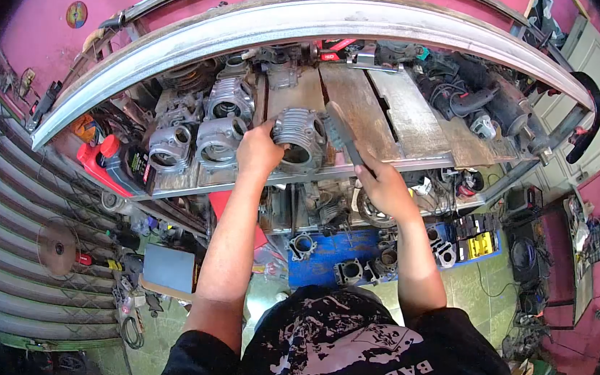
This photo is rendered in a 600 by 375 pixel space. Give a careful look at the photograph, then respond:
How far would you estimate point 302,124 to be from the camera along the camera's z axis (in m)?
0.445

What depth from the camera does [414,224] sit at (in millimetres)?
331

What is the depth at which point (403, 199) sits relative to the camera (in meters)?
0.337

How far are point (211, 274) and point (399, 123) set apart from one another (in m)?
0.590

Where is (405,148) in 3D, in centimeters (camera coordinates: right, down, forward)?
(27.5, -10.4, 53.4)

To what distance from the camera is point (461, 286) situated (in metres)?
1.229

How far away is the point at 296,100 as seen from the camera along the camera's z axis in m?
0.635

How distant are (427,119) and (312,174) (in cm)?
39.6

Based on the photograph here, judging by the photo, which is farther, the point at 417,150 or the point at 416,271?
the point at 417,150

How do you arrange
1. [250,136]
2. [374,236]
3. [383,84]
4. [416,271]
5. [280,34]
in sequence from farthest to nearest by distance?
[374,236], [383,84], [250,136], [416,271], [280,34]

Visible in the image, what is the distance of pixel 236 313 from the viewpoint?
322mm

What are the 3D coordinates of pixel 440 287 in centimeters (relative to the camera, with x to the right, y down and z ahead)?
(26.4, 18.8, 32.9)

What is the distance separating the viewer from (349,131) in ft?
1.434

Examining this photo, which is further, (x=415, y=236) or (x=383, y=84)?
(x=383, y=84)

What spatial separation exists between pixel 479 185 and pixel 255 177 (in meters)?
1.188

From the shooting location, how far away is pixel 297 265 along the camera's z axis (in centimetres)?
98.8

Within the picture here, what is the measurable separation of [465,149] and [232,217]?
2.069ft

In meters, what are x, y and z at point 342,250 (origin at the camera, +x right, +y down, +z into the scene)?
(0.197, 0.292, 0.994)

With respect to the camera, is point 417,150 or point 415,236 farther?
point 417,150

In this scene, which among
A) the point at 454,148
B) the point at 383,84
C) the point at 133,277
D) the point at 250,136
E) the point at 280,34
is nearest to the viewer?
the point at 280,34

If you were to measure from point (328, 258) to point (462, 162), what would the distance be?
0.703m

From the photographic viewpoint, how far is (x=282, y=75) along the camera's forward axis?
62.1cm

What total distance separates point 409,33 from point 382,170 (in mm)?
231
